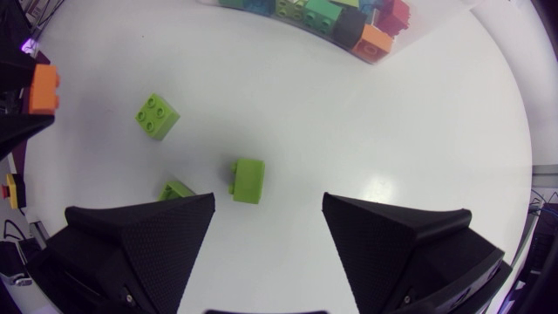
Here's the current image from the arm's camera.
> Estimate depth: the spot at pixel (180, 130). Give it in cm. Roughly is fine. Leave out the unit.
17
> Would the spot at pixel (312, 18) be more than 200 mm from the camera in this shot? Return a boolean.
False
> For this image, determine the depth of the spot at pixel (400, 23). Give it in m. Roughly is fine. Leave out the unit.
0.10
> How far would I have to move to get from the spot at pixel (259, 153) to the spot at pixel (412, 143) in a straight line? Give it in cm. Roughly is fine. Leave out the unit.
16
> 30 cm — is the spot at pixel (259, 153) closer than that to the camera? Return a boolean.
True
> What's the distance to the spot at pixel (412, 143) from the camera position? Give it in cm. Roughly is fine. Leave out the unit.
17
